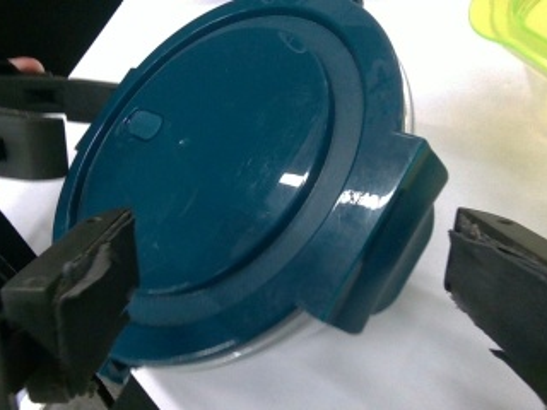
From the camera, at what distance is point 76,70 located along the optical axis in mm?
391

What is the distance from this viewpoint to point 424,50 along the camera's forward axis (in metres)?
0.184

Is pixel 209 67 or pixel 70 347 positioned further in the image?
pixel 209 67

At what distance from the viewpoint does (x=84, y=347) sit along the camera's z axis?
0.065m

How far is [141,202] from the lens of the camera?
13.2cm

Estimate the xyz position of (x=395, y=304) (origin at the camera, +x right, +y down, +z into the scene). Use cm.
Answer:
(4.6, 3.8, 14.3)

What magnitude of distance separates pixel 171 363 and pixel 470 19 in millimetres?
137

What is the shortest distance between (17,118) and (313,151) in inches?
3.73

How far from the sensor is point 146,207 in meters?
0.129

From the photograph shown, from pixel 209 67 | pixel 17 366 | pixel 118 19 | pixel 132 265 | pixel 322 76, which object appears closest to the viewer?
pixel 17 366

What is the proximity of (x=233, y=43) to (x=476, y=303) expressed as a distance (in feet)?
0.389

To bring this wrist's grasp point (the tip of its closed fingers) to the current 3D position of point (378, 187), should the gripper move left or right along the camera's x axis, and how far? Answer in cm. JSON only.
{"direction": "right", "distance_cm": 2.1}

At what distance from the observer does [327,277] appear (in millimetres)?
88

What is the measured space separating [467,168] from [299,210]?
0.089 meters

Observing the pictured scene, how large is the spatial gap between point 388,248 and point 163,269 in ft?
0.218

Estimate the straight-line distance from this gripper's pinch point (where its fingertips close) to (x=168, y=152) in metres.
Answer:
0.055

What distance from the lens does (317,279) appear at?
0.089 meters

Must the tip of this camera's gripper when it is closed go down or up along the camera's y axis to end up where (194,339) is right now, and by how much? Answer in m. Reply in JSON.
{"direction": "down", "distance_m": 0.030}

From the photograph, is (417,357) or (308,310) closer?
(308,310)

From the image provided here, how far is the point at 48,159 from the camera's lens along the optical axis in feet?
0.404

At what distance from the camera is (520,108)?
0.496 feet

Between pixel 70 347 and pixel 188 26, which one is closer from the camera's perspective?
pixel 70 347

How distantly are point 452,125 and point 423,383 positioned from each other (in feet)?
0.341

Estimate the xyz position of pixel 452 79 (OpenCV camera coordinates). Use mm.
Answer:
(81, -57, 171)

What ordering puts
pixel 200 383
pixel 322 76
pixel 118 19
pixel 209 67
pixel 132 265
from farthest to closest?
1. pixel 118 19
2. pixel 200 383
3. pixel 209 67
4. pixel 322 76
5. pixel 132 265

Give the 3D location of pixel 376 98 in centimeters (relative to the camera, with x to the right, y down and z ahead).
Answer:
(2.8, -2.9, 10.1)

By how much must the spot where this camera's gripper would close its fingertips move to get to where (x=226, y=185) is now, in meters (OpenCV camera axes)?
(-0.019, -0.012, 0.002)
